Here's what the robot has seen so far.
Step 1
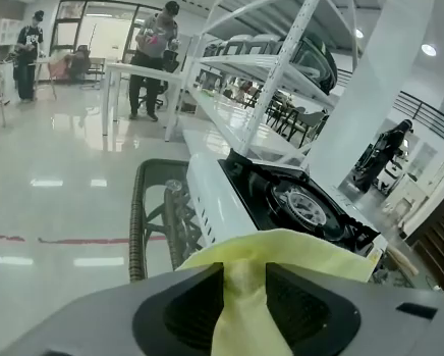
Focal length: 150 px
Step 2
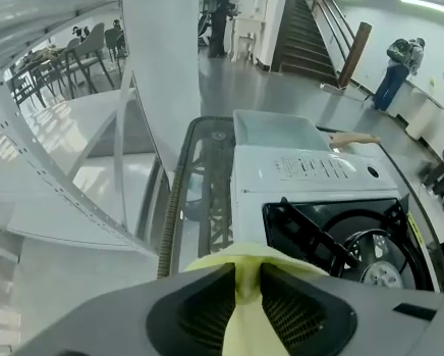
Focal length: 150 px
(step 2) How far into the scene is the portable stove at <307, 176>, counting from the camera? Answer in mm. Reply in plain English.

Around 158 millimetres.

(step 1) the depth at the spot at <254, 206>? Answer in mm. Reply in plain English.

169 millimetres or so.

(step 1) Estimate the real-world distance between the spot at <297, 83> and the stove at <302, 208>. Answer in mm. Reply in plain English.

Close to 883 millimetres.

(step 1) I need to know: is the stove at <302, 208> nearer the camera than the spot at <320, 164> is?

yes

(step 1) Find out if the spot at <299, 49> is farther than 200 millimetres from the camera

yes

